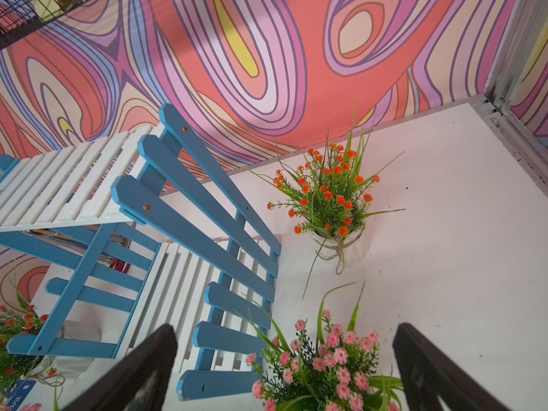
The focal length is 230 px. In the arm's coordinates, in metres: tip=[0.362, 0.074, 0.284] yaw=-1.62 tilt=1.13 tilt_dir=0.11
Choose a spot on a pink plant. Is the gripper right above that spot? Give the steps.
Pink plant: pixel (343, 388)
Spot straight below the gripper: (333, 362)
Gap right in the picture: about 0.005 m
Gap up in the picture: about -0.015 m
Picture right, in the arm's axes = (cos(yaw), sin(yaw)) = (cos(-1.62), sin(-1.62)) = (-0.049, -0.999)
Picture up, in the arm's axes = (-sin(yaw), cos(yaw)) = (0.999, -0.049)
Move = gap right * picture right + gap up * picture up = 0.005 * (-0.049, -0.999) + (-0.015) * (0.999, -0.049) = (-0.015, -0.004) m
New position = tip + move = (0.362, 0.074) + (-0.015, -0.004) = (0.347, 0.070) m
Distance to move = sqrt((-0.015)^2 + (-0.004)^2) = 0.016 m
Lined up (within 0.02 m)? 0.016 < 0.02, so yes
